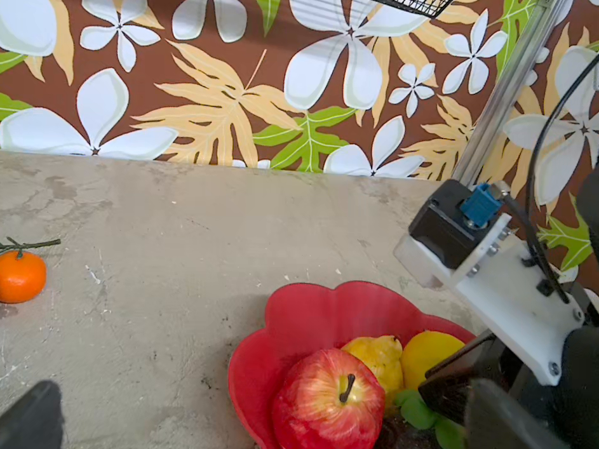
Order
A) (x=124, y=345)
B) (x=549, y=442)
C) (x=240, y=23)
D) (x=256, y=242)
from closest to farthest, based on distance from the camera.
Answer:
(x=549, y=442) → (x=124, y=345) → (x=256, y=242) → (x=240, y=23)

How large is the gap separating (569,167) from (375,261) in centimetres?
44.3

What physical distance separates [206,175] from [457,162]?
0.57m

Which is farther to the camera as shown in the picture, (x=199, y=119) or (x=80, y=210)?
(x=199, y=119)

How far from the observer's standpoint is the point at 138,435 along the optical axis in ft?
0.96

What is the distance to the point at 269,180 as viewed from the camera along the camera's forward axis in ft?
2.12

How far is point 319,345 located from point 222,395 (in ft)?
0.30

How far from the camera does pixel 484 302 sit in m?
0.23

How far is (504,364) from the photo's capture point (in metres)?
0.24

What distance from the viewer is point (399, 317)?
41.8 cm

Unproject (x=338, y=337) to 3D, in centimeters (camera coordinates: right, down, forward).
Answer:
(3.3, 9.1, 39.9)

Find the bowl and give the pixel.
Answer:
(291,317)

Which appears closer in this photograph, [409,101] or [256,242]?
[256,242]

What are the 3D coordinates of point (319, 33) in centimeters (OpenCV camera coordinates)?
(2.9, -27.2, 62.4)

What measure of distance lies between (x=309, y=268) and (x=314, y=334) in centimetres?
12.7

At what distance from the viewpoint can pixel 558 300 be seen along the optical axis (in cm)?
24.6

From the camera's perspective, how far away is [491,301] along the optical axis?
22.9cm

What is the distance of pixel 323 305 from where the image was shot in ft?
1.29
